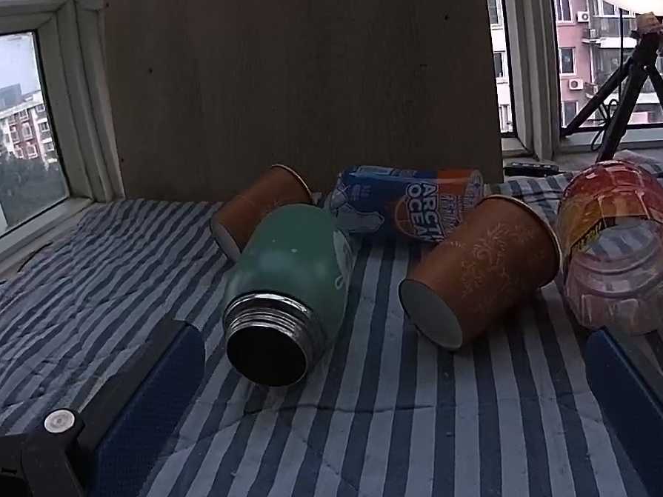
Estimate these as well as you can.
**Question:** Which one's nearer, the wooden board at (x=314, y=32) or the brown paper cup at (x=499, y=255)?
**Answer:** brown paper cup

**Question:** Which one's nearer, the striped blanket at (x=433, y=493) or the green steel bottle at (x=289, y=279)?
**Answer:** striped blanket

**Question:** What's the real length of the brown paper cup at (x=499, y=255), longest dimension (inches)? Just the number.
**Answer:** 4.0

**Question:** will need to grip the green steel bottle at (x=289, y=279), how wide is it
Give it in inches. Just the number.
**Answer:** 2.8

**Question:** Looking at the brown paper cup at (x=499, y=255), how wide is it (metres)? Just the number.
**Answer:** 0.057

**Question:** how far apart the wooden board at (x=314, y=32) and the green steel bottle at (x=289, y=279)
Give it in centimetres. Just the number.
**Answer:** 38.0

